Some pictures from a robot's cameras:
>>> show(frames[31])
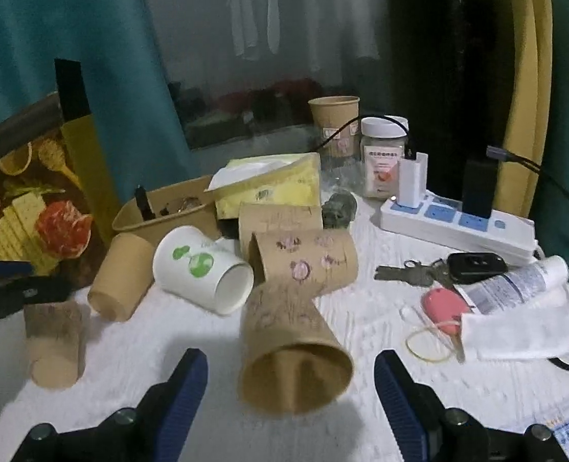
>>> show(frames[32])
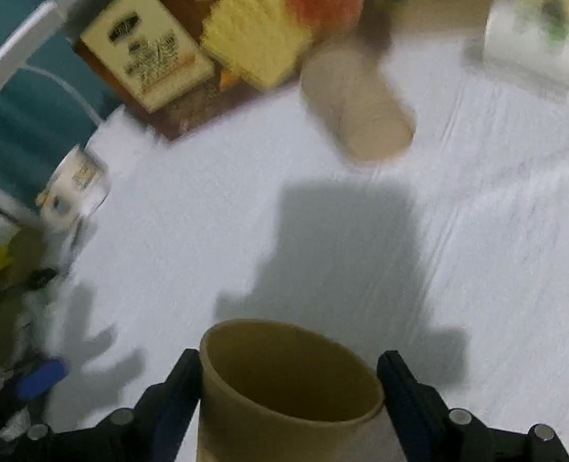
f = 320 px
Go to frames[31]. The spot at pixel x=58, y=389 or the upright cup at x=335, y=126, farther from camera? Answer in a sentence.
Between the spot at pixel x=58, y=389 and the upright cup at x=335, y=126, the object deeper in the scene is the upright cup at x=335, y=126.
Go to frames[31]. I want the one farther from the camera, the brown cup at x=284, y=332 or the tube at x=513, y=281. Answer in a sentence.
Depth comparison of the brown cup at x=284, y=332 and the tube at x=513, y=281: the farther is the tube.
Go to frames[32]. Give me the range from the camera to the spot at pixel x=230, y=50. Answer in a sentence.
From the lens, the spot at pixel x=230, y=50 is about 32.0 centimetres away.
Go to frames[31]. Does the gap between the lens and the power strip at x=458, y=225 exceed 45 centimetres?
No
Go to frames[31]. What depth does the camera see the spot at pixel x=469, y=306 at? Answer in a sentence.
Looking through the camera, the spot at pixel x=469, y=306 is about 23.7 centimetres away.
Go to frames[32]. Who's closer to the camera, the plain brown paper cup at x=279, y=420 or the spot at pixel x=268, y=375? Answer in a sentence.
Between the plain brown paper cup at x=279, y=420 and the spot at pixel x=268, y=375, the lens is nearest to the plain brown paper cup at x=279, y=420.
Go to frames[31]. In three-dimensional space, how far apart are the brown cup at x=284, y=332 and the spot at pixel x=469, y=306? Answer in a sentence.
A straight line from the brown cup at x=284, y=332 to the spot at pixel x=469, y=306 would be 17.5 centimetres long.
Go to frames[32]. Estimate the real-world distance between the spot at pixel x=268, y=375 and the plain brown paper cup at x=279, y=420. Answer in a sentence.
The Euclidean distance from the spot at pixel x=268, y=375 to the plain brown paper cup at x=279, y=420 measures 6.1 centimetres.
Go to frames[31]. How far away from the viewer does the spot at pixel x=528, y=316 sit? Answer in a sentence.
Seen from the camera, the spot at pixel x=528, y=316 lies at a depth of 20.6 centimetres.
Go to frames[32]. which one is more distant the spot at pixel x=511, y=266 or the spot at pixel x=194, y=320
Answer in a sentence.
From the camera's viewpoint, the farther of the spot at pixel x=511, y=266 and the spot at pixel x=194, y=320 is the spot at pixel x=194, y=320.
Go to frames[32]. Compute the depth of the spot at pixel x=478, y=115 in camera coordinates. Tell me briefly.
The depth of the spot at pixel x=478, y=115 is 21.3 centimetres.
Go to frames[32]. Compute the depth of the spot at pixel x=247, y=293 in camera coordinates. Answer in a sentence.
The camera's distance to the spot at pixel x=247, y=293 comes out to 22.6 centimetres.
